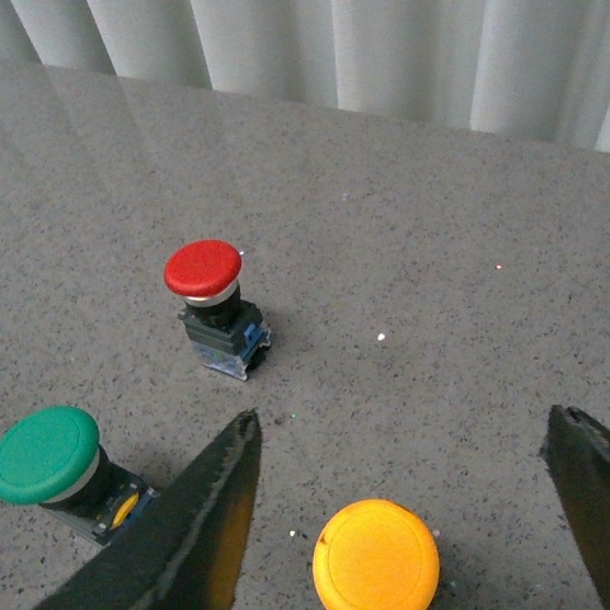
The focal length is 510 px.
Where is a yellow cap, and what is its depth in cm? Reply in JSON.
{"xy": [378, 557], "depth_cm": 14.9}
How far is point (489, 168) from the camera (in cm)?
42.0
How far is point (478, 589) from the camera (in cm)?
21.1
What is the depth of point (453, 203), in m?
0.392
